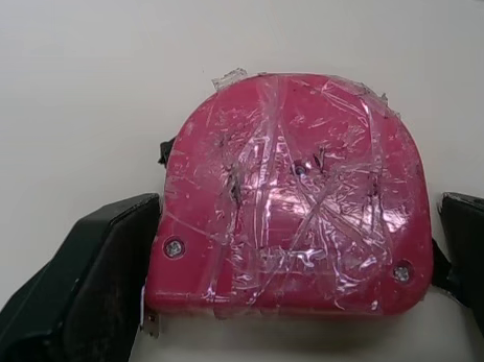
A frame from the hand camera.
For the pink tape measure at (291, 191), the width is 54 millimetres.
